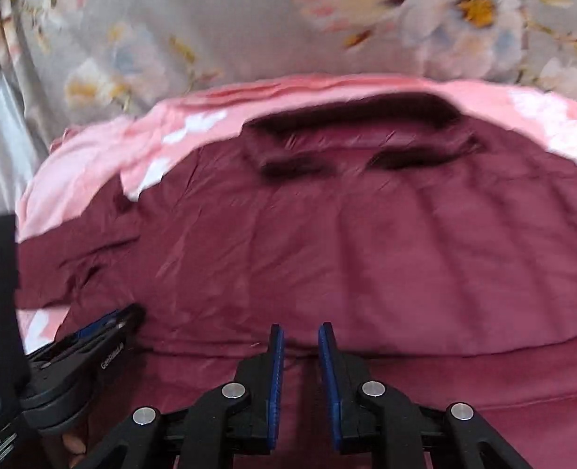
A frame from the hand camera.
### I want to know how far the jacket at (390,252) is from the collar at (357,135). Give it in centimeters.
about 16.6cm

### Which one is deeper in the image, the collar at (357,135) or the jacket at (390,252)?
the collar

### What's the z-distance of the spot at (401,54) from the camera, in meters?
about 0.363m

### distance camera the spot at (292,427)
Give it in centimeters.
about 11.6cm

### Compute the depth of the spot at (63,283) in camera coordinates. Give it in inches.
about 9.6in

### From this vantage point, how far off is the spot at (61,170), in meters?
about 0.436m

